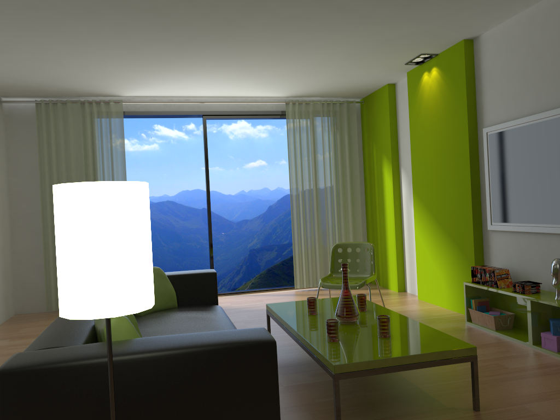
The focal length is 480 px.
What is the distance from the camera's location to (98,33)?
12.9ft

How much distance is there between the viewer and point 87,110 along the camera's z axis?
6.00 metres

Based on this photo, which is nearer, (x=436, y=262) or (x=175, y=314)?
(x=175, y=314)

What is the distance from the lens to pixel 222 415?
1.85 meters

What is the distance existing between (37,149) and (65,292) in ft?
17.2

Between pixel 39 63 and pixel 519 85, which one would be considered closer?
pixel 519 85

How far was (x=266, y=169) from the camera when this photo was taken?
12.8 metres

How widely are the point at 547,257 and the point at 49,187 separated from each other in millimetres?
5376

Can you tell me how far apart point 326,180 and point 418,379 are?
3955 millimetres

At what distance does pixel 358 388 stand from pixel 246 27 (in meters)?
2.88

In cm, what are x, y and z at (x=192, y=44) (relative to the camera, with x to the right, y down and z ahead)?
(-78, -148, 431)

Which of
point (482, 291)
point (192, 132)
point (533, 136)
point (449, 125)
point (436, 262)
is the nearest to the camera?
point (533, 136)

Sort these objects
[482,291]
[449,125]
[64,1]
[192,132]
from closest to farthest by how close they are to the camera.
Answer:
[64,1] → [482,291] → [449,125] → [192,132]

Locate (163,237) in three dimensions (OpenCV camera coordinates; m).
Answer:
(-2.96, 0.69, 12.31)

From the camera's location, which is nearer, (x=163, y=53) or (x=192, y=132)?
(x=163, y=53)

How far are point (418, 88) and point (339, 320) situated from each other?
3221mm

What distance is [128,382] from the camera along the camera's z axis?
5.83 ft

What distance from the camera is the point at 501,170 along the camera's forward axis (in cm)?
423

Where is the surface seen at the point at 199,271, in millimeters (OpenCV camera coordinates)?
(-699, 533, 4202)

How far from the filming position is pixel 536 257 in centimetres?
393

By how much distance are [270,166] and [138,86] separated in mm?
7297

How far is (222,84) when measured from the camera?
5.75 m

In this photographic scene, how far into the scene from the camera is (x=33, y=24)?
12.1 feet
